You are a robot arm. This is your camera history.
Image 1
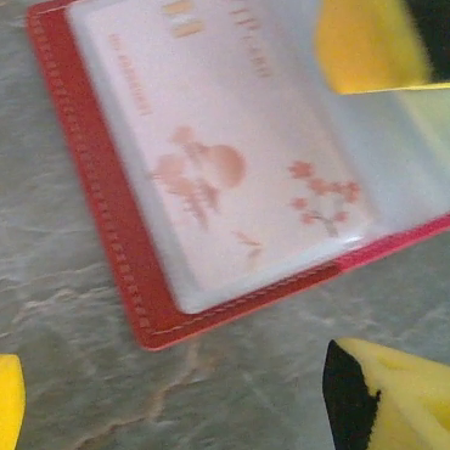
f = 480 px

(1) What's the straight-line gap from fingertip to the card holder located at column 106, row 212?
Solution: Looks like 1.9 inches.
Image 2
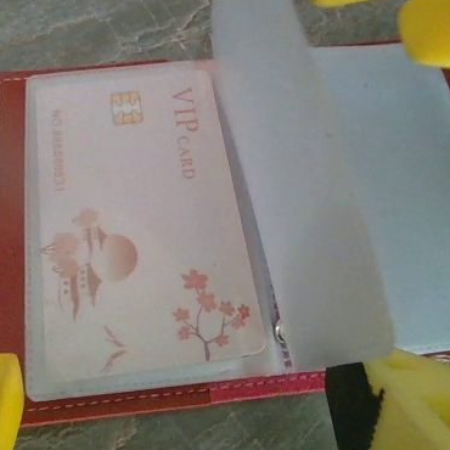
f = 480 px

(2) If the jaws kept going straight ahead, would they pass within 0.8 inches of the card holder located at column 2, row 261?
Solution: No.
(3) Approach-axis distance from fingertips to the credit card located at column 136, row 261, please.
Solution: The credit card located at column 136, row 261: 1.4 inches.
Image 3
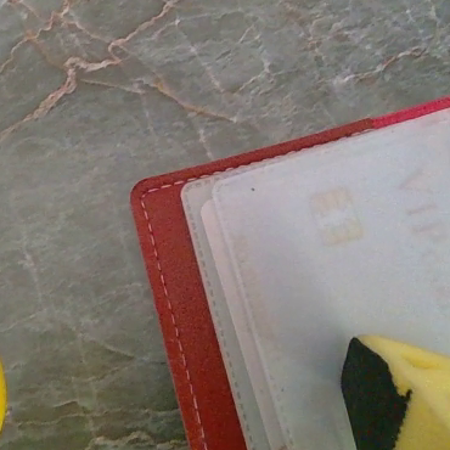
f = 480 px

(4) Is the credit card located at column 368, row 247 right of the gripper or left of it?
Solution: Right.
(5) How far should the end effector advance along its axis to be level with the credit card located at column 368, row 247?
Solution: The credit card located at column 368, row 247: 0.6 inches.
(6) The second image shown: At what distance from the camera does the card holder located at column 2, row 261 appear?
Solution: Approximately 5.1 inches.
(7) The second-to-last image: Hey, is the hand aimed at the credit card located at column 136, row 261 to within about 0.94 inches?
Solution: Yes.
